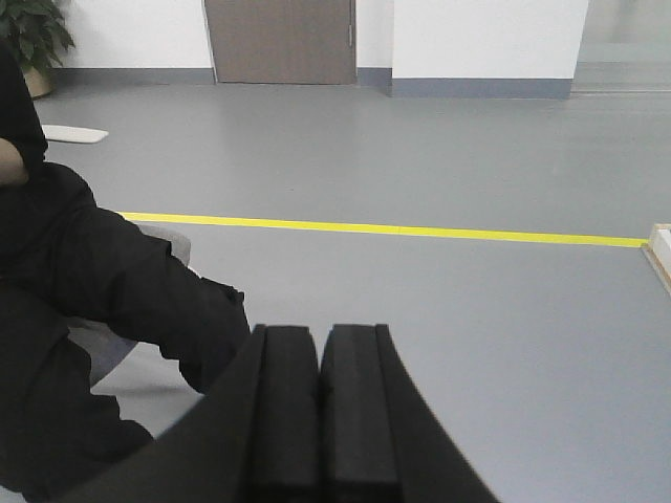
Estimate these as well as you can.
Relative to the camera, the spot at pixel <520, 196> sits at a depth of one hundred ninety-nine centimetres.
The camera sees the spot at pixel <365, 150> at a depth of two hundred forty-three centimetres.
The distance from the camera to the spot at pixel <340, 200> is two hundred four centimetres.
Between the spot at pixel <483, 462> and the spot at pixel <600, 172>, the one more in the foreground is the spot at pixel <483, 462>.
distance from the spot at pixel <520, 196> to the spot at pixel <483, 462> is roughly one hundred eighteen centimetres
